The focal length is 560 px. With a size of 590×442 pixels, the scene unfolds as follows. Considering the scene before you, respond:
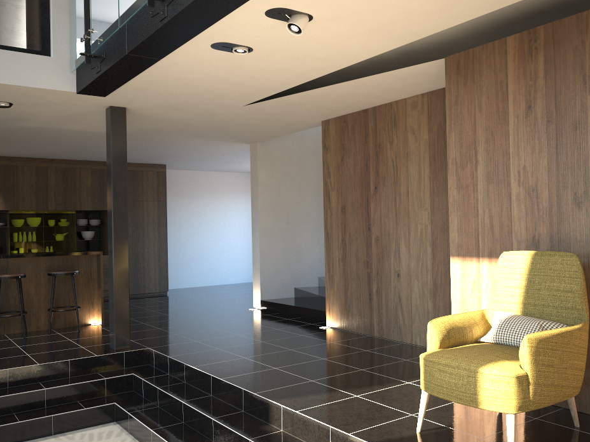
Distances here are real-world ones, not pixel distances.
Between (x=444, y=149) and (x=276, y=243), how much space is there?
409 cm

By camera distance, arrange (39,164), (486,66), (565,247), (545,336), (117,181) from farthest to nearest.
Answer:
(39,164) → (117,181) → (486,66) → (565,247) → (545,336)

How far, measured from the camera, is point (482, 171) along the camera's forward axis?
4405mm

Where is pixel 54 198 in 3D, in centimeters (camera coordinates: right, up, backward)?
(-446, 42, -1048)

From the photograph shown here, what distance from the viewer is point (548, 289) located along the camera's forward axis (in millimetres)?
3640

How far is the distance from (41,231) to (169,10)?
324 inches

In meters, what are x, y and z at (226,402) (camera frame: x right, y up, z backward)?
(-0.58, -1.55, -4.80)

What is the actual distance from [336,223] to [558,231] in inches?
139

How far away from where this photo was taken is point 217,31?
3983mm

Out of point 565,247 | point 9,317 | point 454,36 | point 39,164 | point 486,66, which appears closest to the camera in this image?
point 565,247

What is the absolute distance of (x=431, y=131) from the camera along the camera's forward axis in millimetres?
5867

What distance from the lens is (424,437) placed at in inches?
134

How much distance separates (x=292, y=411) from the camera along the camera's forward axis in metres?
4.00

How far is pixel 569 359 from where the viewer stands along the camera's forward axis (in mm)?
3234

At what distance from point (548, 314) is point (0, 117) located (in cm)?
630

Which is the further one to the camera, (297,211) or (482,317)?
(297,211)

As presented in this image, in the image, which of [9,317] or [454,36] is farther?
[9,317]

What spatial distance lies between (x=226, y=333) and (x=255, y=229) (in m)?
2.45

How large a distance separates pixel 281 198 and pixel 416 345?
155 inches

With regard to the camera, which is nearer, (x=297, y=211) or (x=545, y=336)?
(x=545, y=336)

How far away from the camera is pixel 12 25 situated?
2234 centimetres

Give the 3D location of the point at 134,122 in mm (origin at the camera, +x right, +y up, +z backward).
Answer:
(-2044, 1259, -7196)

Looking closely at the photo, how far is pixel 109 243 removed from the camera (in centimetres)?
632
